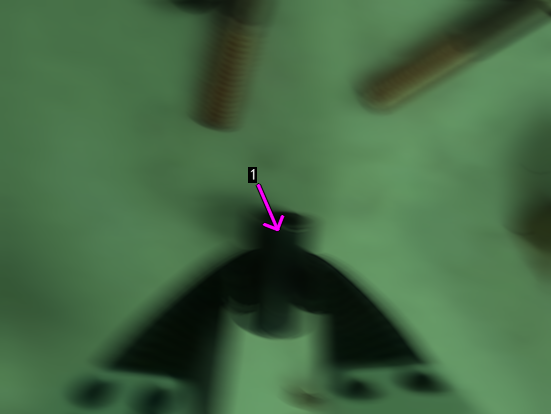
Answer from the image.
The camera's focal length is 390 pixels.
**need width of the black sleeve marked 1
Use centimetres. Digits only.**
2.0

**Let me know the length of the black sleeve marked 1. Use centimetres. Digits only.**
4.1

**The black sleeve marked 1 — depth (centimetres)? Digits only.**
11.5

